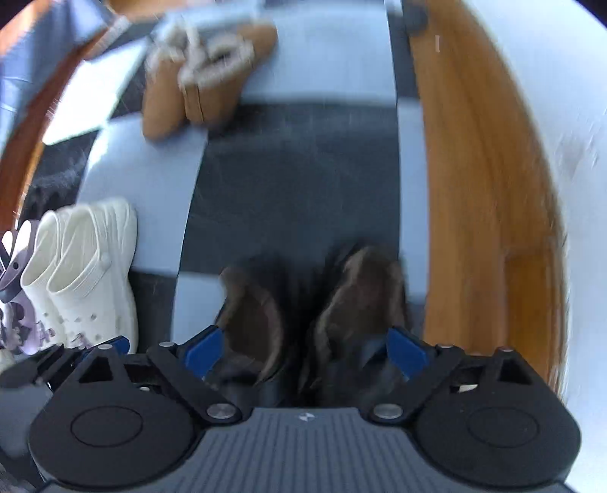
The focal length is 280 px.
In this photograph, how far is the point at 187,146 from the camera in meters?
0.36

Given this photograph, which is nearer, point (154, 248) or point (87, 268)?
point (87, 268)

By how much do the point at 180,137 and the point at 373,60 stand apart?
0.32 m

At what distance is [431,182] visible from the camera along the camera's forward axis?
1.058 ft

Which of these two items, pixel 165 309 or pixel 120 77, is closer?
pixel 165 309

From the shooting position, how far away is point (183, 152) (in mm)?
363

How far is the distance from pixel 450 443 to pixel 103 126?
0.63 meters

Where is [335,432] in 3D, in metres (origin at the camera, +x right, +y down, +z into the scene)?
(0.006, 0.035, 0.050)

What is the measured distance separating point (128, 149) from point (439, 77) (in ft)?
1.71

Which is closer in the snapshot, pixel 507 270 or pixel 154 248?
pixel 507 270

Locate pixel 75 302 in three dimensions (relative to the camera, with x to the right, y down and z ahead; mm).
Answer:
(-268, 48, 246)

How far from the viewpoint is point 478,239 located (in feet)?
1.01

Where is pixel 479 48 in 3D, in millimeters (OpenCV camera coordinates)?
(269, -331, 281)

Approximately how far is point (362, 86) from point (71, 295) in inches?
18.52

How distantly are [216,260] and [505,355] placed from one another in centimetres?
31.6

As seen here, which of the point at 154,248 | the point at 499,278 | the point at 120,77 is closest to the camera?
the point at 499,278

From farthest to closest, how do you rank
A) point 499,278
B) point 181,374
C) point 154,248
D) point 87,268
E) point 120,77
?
point 120,77
point 154,248
point 499,278
point 87,268
point 181,374

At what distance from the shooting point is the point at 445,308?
0.987ft

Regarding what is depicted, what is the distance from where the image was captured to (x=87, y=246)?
0.27 m

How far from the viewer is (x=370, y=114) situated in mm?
342

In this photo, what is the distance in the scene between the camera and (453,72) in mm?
343

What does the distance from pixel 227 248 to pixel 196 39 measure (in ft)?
1.11

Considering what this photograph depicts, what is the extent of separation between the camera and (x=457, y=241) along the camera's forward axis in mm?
310
